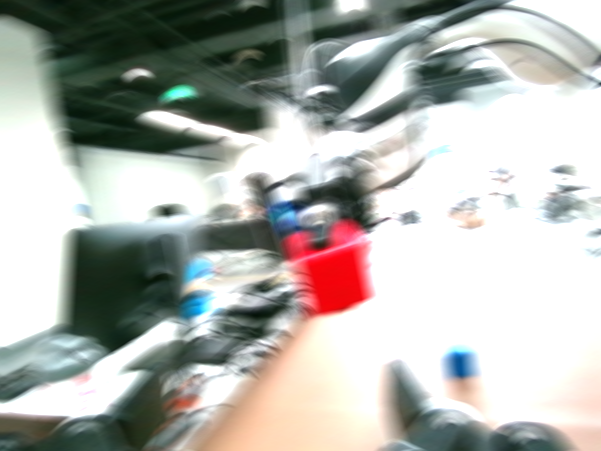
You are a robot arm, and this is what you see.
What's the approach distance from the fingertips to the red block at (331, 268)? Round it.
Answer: Approximately 12 cm
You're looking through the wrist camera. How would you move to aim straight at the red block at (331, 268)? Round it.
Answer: Right by 3 cm / up by 2 cm
